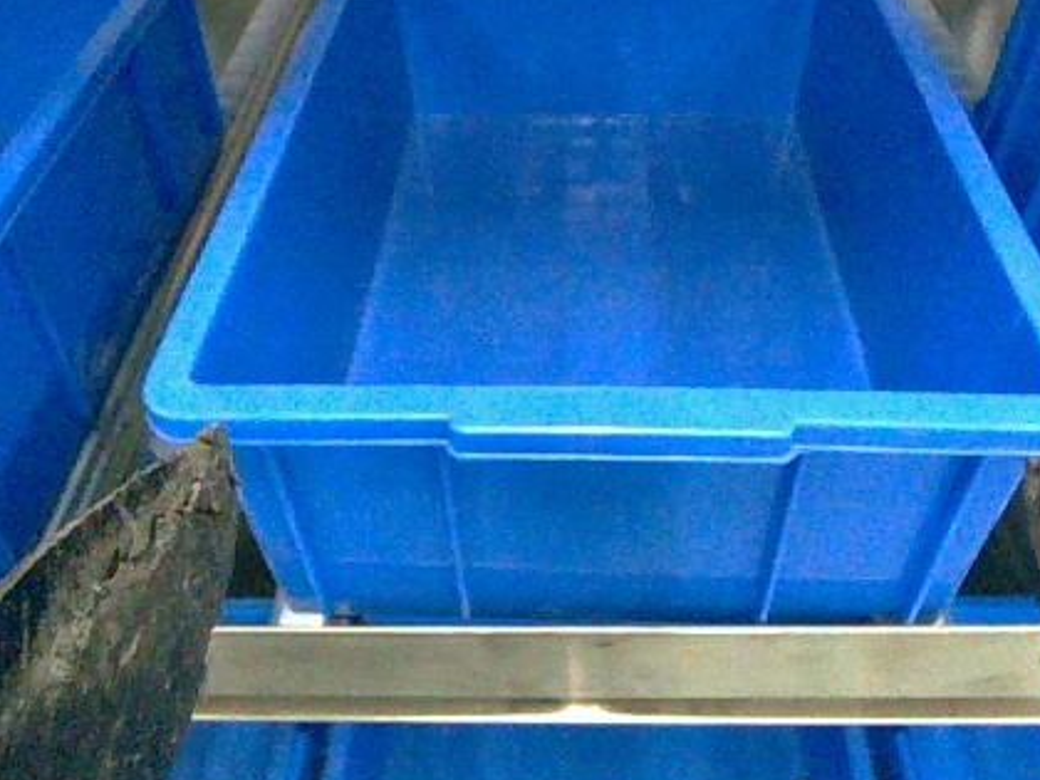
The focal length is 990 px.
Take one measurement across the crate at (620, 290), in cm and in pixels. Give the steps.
Physical size: about 34.5 cm
Edge pixels: (195, 268), (1037, 262)
Size in the image = sqrt((1037 - 195)^2 + (268 - 262)^2) = 842 px
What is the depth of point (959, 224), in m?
0.45
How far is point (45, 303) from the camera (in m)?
0.50
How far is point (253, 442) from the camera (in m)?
0.36
